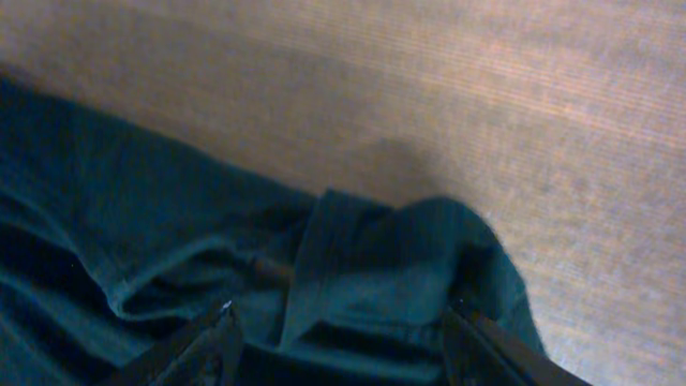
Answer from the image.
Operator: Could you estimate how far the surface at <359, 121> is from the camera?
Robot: 17.3 cm.
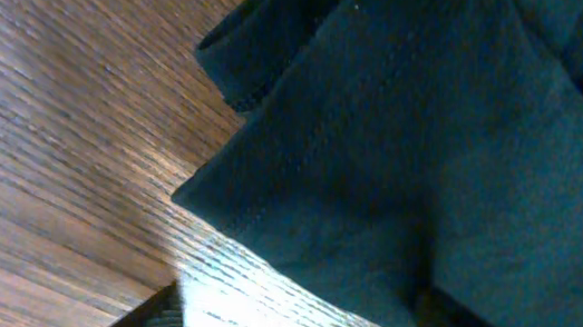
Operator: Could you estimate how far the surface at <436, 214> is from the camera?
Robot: 9.0 cm.
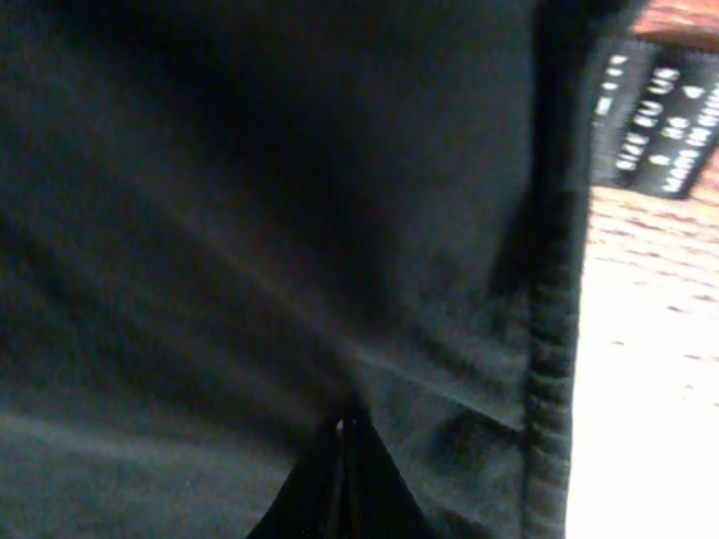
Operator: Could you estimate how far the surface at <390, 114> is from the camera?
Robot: 7.4 cm.
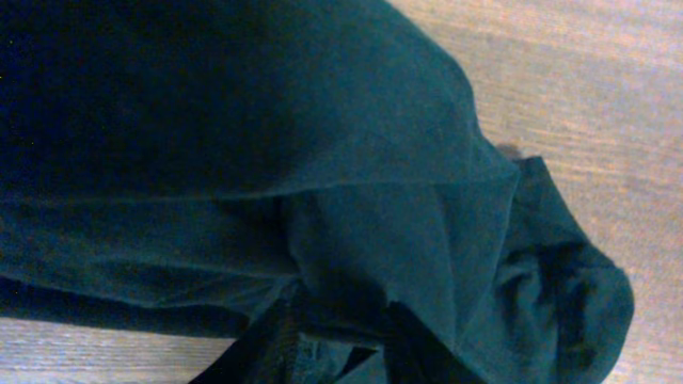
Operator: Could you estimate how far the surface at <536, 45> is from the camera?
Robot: 25.1 cm.
